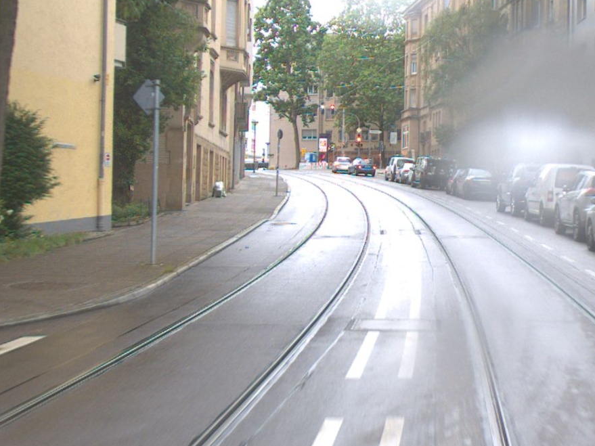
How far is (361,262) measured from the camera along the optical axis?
19537mm

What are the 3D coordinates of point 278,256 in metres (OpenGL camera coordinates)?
(-0.34, -0.61, -20.91)

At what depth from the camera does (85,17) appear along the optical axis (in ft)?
84.4

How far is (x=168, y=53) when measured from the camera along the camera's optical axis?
34.9 m

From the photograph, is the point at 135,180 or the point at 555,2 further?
the point at 555,2

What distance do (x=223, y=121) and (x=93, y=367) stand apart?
4168 centimetres

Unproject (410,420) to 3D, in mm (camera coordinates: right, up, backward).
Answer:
(731, -1217, -7056)

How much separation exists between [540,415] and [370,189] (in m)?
52.0

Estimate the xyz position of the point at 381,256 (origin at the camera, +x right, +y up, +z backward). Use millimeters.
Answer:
(1599, -610, -20918)

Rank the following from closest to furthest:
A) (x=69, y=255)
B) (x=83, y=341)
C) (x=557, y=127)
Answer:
(x=83, y=341) < (x=69, y=255) < (x=557, y=127)

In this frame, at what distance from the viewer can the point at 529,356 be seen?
953 centimetres

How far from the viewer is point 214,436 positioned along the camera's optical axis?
6.88m

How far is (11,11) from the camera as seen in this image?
20.1 meters

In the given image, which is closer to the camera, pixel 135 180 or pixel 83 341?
pixel 83 341

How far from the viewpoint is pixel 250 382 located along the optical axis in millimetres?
8516

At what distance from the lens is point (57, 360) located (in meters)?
9.74

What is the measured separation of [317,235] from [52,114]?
6689 millimetres

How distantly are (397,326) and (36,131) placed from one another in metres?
12.2

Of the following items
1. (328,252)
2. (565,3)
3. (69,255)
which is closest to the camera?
(69,255)

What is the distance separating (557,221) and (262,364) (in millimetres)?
20988

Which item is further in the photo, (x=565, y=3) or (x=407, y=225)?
(x=565, y=3)

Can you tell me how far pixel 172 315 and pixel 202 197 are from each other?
31.1 meters

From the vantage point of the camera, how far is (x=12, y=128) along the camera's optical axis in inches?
853
